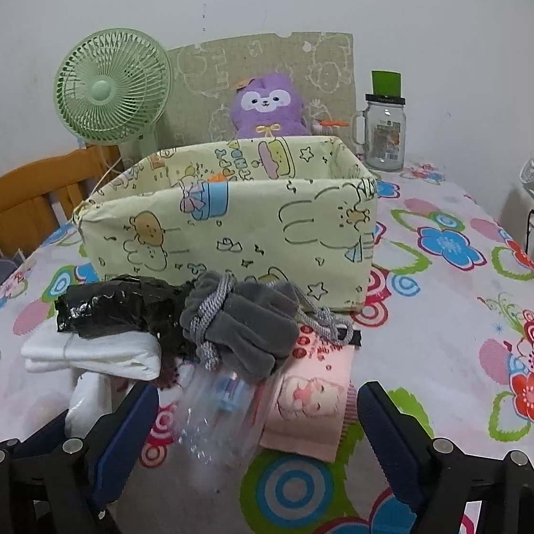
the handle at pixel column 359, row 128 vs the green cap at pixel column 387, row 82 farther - The handle
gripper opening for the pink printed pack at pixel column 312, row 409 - 4.2 cm
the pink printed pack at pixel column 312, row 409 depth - 14.7 cm
